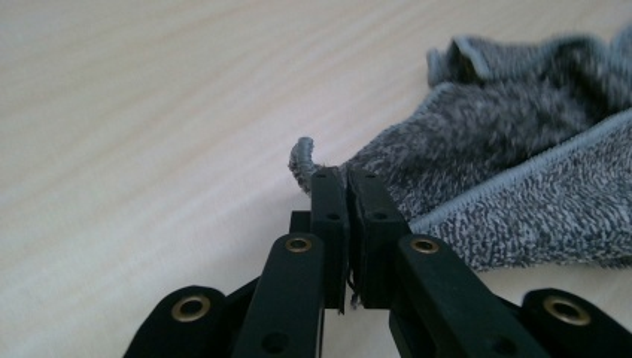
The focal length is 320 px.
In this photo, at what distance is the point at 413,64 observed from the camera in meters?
0.224

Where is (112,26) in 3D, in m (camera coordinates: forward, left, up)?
(0.227, 0.144, 0.108)

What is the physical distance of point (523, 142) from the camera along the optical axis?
172 millimetres

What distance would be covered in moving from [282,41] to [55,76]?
14.4 cm

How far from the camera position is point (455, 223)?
0.116 metres

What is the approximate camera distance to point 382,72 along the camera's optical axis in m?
0.218

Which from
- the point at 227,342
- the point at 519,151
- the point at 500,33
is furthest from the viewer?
the point at 500,33

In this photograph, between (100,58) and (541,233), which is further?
(100,58)

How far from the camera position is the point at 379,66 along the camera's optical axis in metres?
0.220

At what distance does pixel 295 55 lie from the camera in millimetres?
221

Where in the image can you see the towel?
(514, 163)

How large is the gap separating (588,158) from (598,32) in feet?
0.632

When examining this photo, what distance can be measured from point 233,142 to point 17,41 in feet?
0.557

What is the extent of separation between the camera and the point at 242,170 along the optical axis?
0.170 metres

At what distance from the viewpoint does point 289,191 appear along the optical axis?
166 mm

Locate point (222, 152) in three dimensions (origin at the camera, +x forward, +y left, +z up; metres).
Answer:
(0.176, 0.051, 0.014)

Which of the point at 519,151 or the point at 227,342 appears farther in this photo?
the point at 519,151

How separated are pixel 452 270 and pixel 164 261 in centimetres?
12.5
